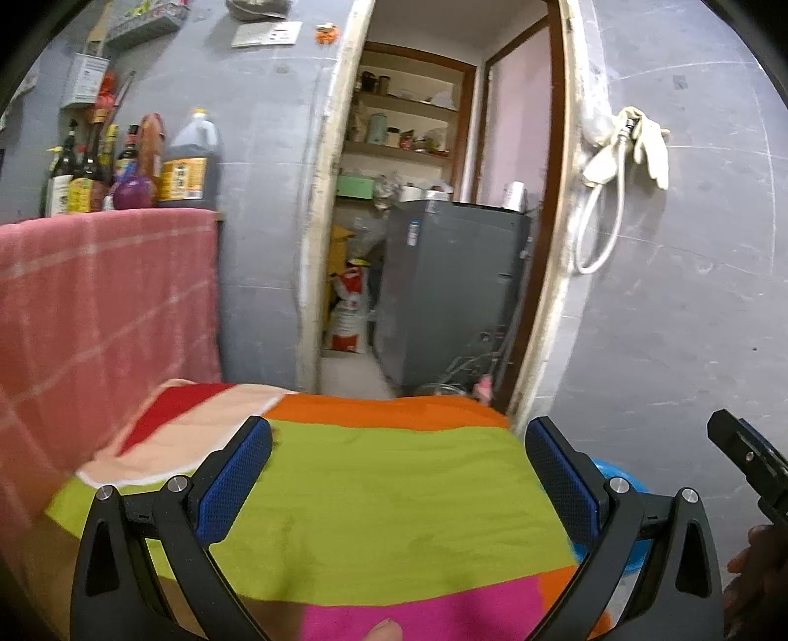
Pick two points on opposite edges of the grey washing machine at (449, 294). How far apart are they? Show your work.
Physical size: about 71.9 cm
Opposite edges: (438, 380), (462, 203)
Size in pixels = sqrt((462 - 438)^2 + (380 - 203)^2) = 179 px
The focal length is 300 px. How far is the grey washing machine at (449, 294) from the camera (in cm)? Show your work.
Distance from the camera = focal length * physical size / size in pixels = 300 * 71.9 / 179 = 120.5 cm
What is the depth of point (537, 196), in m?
1.116
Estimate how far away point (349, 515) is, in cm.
22.6
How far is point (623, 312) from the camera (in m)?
0.691
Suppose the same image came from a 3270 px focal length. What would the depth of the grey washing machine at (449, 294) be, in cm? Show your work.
Distance from the camera = focal length * physical size / size in pixels = 3270 * 71.9 / 179 = 1313.5 cm
